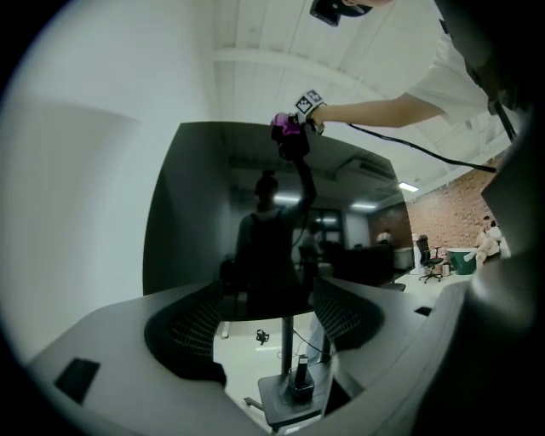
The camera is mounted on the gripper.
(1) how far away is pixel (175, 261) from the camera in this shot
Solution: 29.9 cm
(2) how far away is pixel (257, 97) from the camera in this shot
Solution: 125.9 cm
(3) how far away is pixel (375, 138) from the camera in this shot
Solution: 173.4 cm
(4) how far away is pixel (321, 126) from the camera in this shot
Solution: 42.1 cm
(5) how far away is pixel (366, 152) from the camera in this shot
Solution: 60.8 cm
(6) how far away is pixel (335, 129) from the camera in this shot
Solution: 169.7 cm
